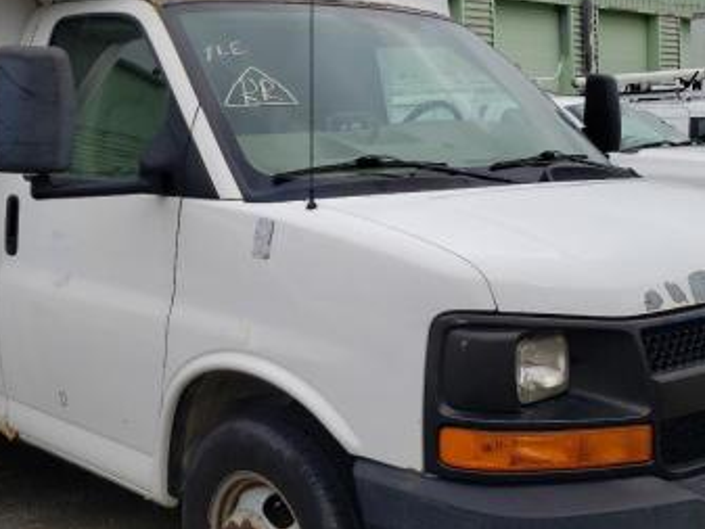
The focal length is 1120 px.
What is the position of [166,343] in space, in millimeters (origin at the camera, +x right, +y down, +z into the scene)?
(-582, 248, 3474)

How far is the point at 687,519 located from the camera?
280 cm

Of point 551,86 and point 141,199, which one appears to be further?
point 551,86

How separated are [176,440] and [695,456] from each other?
159 centimetres

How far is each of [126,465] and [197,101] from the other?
1.25 m

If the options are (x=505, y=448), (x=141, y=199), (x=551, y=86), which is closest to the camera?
(x=505, y=448)

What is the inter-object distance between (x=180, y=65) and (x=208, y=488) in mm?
1322

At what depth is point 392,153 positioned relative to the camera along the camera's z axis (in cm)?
358

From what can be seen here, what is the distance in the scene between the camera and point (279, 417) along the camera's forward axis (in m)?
3.22

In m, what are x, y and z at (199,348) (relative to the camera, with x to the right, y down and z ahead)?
(-0.46, 0.25, 3.36)

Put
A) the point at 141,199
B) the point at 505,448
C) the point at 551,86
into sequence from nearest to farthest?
the point at 505,448 < the point at 141,199 < the point at 551,86

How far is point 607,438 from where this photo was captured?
2815mm

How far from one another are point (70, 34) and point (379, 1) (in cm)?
123

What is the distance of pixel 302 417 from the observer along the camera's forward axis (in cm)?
320

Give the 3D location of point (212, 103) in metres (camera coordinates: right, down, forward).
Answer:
(-0.44, -0.50, 3.44)

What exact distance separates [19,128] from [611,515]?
6.36 ft

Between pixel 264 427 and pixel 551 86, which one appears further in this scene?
pixel 551 86

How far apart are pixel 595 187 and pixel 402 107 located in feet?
2.34

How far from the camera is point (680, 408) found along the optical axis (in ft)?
9.47

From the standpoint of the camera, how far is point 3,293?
4165mm

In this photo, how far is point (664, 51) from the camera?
24.1 metres

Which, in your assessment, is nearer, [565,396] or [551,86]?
[565,396]

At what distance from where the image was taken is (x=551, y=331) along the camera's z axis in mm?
2788
